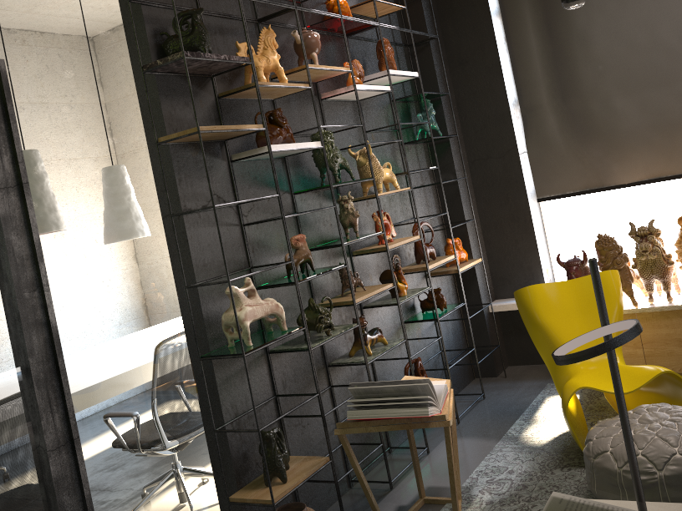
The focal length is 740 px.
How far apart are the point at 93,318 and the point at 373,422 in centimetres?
135

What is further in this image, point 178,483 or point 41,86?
point 178,483

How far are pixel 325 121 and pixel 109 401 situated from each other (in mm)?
2268

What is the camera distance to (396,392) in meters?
3.54

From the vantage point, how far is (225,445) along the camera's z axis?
3.57 m

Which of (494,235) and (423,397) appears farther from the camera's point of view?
(494,235)

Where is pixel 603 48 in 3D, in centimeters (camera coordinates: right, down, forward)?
(195, -153, 538)

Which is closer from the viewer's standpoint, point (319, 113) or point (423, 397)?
point (423, 397)

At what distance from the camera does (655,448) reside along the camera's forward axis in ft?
10.6

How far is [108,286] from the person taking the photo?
123 inches

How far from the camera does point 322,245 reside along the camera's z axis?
4369 mm

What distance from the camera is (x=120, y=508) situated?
3075mm

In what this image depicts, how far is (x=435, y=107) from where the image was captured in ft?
19.1

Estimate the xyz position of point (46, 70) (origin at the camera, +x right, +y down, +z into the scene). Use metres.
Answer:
(-1.21, -0.76, 2.98)

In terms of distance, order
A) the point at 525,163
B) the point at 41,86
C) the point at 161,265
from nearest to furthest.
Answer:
the point at 41,86, the point at 161,265, the point at 525,163

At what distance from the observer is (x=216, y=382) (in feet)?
11.6

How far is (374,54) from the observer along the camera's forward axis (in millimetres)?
5318

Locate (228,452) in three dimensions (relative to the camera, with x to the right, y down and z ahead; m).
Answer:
(-0.53, 0.92, 3.56)

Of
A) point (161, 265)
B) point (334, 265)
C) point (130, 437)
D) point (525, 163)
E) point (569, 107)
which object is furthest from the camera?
point (525, 163)

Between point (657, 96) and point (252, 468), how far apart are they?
12.6 feet

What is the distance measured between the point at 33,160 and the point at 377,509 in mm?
2217

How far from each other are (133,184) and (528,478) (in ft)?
8.26

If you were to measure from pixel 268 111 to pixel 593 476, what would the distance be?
239 cm
